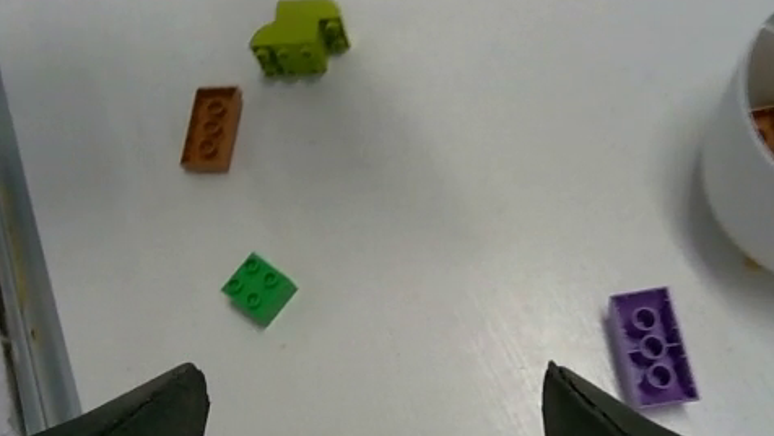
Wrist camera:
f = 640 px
Q: Would a 0.08 meters gap between the fingers be too small for the purple brick at pixel (654, 373)?
A: No.
Q: Which is it in the photo: is the purple brick at pixel (654, 373) up or down from the orange brick at pixel (217, 104)?
A: Down.
Q: Which way along the image's horizontal axis does the orange brick at pixel (217, 104) need to go to meet the purple brick at pixel (654, 373)? Reply with left or right.
A: Right.
Q: To bring the green lego at pixel (257, 288) to the purple brick at pixel (654, 373), is the motion to the right or to the left in the image?
A: Right.
